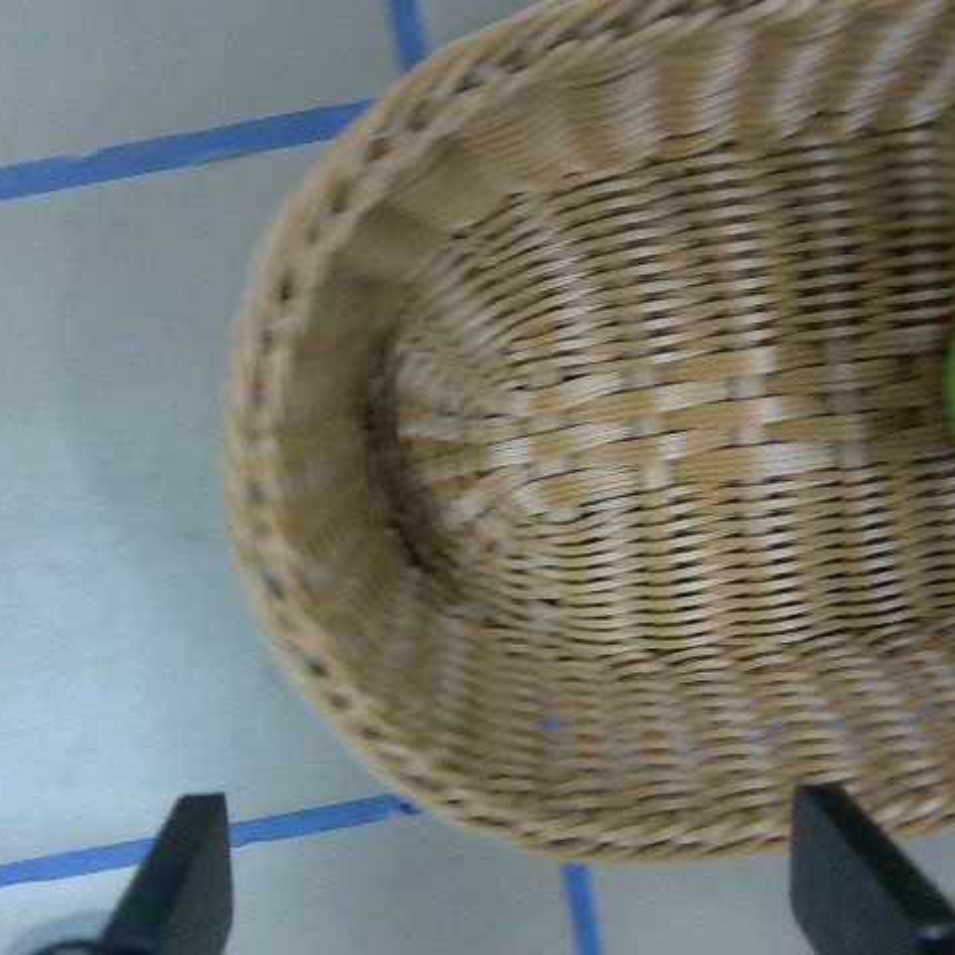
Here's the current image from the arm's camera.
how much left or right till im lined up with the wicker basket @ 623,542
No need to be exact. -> Right 5 cm.
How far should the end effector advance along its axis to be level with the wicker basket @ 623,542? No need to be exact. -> 15 cm.
